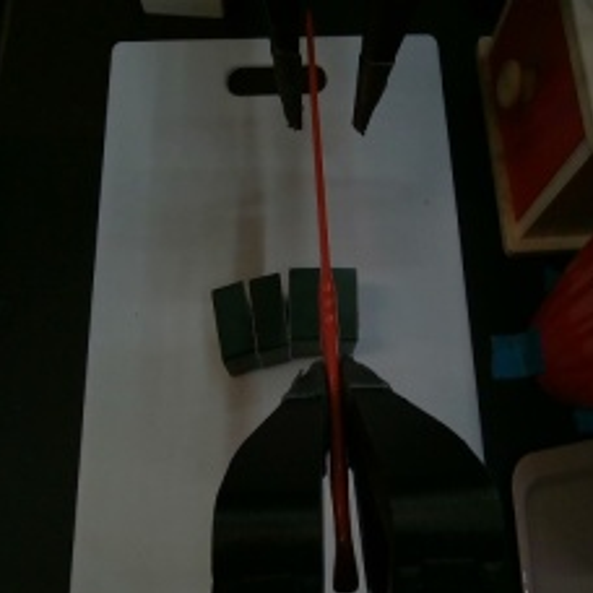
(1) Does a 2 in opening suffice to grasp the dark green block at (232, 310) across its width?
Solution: Yep.
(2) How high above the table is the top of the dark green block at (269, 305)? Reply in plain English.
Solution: The top of the dark green block at (269, 305) is 1.4 in above the table.
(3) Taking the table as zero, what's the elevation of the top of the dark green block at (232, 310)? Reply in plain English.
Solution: Measured up from the table, the highest point of the dark green block at (232, 310) is at 1.4 in.
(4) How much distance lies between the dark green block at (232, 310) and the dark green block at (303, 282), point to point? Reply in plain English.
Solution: As the crow flies, the dark green block at (232, 310) to the dark green block at (303, 282) is 1.8 in.
